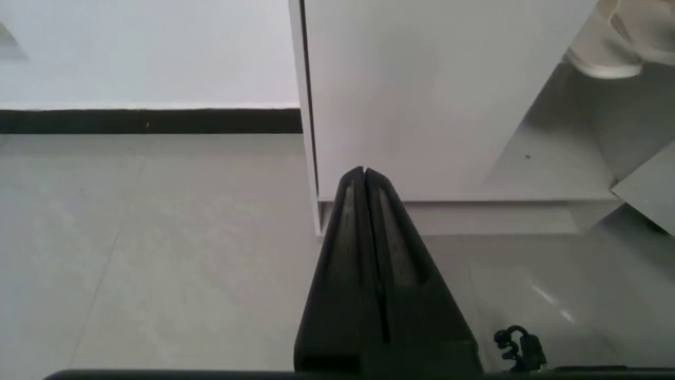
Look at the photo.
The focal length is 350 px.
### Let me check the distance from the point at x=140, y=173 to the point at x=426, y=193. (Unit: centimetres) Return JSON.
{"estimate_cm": 48.0}

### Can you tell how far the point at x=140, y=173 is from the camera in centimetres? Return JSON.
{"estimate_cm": 59.2}

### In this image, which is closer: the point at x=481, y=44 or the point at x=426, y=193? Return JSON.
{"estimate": "point at x=481, y=44"}

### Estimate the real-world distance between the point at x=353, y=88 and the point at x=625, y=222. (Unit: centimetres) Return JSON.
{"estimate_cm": 54.5}

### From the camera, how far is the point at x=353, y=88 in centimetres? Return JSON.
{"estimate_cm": 29.3}

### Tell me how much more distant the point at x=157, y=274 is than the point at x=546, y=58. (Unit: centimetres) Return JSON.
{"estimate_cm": 23.3}

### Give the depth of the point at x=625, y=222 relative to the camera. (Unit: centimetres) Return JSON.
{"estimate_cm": 54.8}

